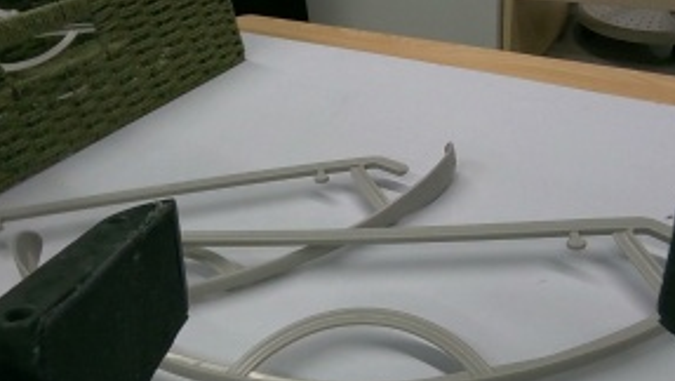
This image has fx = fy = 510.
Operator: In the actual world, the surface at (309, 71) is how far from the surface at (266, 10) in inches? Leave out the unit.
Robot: 46.8
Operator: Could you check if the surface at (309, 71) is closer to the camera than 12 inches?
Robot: Nope.
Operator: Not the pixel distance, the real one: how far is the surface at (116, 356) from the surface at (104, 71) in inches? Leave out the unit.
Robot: 17.9
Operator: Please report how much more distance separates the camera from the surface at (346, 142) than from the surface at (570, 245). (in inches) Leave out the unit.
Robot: 5.7
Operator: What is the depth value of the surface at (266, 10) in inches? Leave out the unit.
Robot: 63.9
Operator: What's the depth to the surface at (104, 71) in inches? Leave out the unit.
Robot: 18.5
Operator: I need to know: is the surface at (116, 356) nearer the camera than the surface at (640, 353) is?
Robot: Yep.
